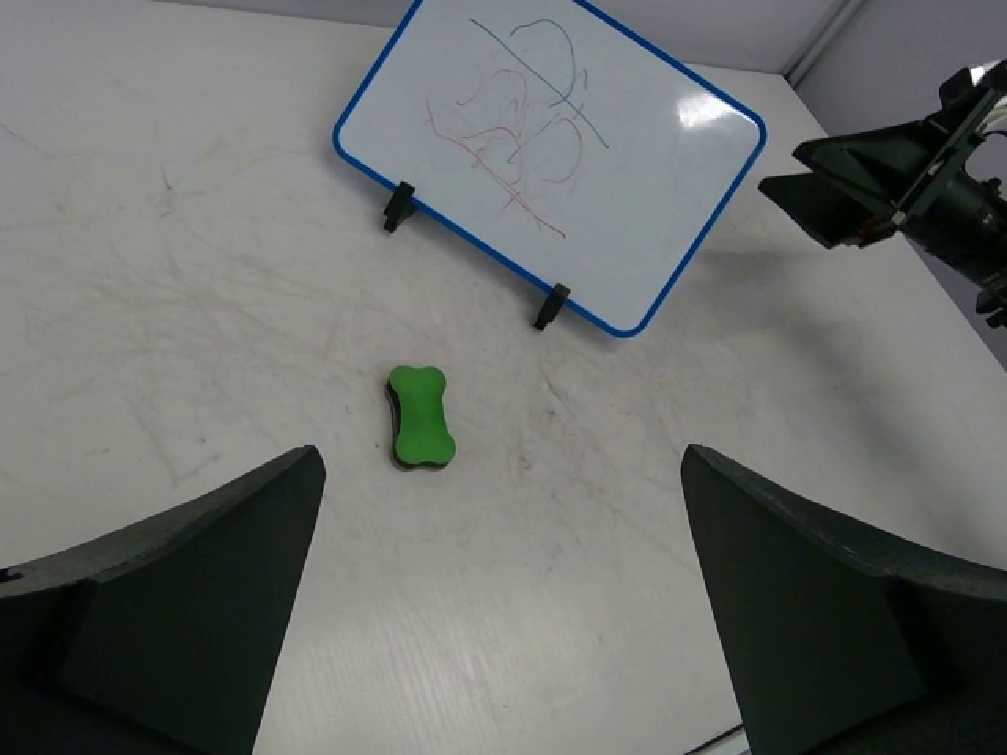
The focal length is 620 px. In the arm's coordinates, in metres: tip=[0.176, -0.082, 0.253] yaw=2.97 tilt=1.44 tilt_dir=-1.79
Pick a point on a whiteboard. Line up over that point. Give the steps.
Whiteboard: pixel (543, 129)
Spot straight below the gripper: (370, 631)
Offset right in the picture ≈ 0.082 m
Offset up in the picture ≈ 0.362 m
Picture right, in the arm's axes = (cos(yaw), sin(yaw)) = (cos(2.97), sin(2.97)) = (-0.985, 0.171)
Picture up, in the arm's axes = (-sin(yaw), cos(yaw)) = (-0.171, -0.985)
Move = offset right × picture right + offset up × picture up = 0.082 × (-0.985, 0.171) + 0.362 × (-0.171, -0.985) = (-0.143, -0.343) m
New position = tip + move = (0.176, -0.082) + (-0.143, -0.343) = (0.033, -0.425) m
Distance to move = √((-0.143)² + (-0.343)²) = 0.372 m
Lined up before moving (within 0.02 m)? 0.372 ≥ 0.02, so no
